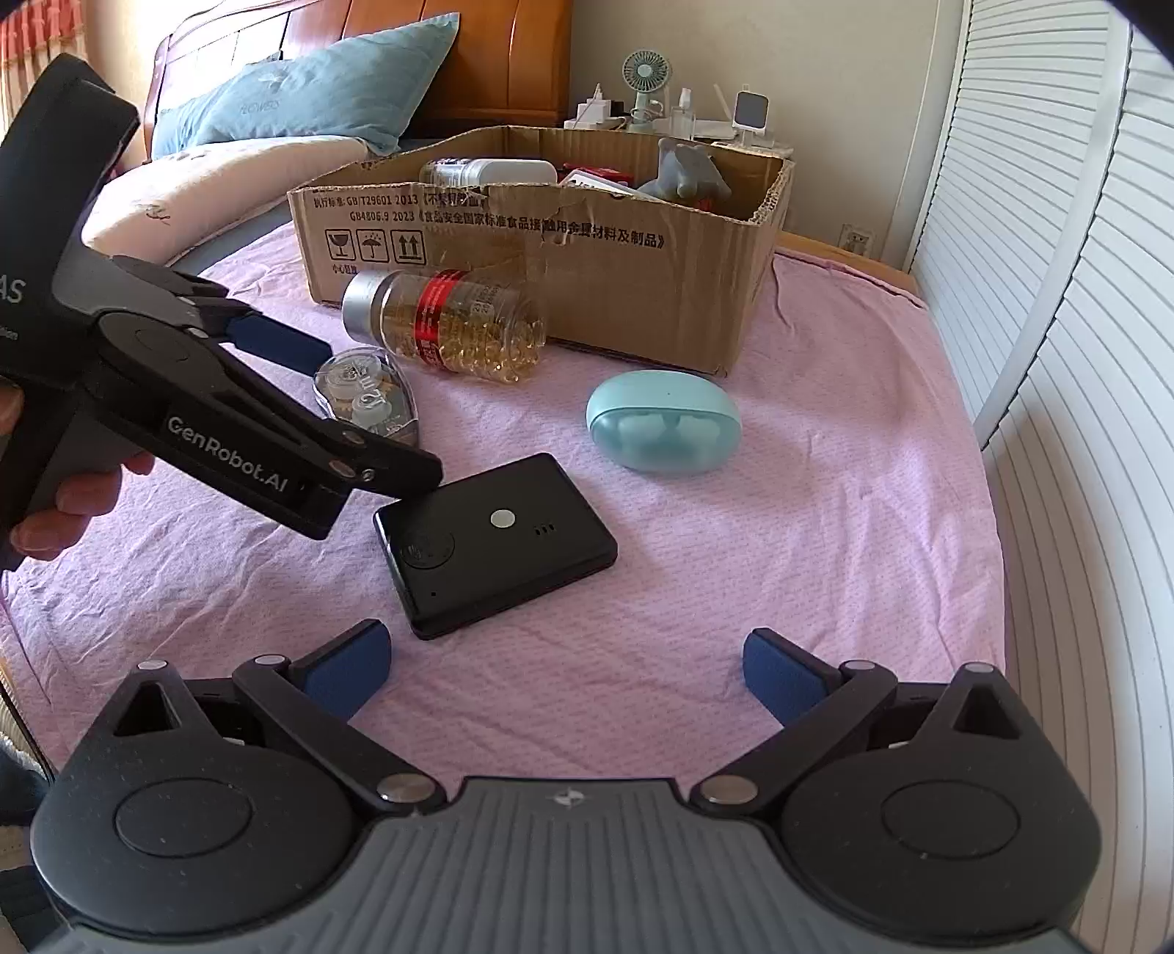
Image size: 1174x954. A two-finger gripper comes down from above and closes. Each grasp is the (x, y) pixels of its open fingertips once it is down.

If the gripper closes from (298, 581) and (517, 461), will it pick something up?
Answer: No

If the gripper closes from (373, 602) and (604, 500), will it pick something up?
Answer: Yes

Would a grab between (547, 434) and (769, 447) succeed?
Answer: Yes

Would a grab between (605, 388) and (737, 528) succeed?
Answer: No

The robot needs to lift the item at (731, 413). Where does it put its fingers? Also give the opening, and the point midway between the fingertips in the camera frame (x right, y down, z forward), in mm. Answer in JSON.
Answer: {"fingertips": [[566, 425], [754, 450]], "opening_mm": 73, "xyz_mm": [35, -25, 204]}

